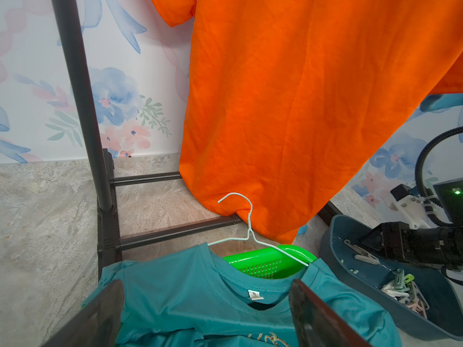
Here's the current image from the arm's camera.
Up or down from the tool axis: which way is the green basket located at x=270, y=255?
down

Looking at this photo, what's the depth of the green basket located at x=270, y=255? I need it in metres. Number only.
0.322

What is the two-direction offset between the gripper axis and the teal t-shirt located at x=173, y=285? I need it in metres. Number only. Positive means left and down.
0.042, 0.138

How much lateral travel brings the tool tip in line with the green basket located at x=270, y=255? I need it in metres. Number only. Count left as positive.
-0.104

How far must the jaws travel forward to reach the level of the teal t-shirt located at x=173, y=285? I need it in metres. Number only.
0.099

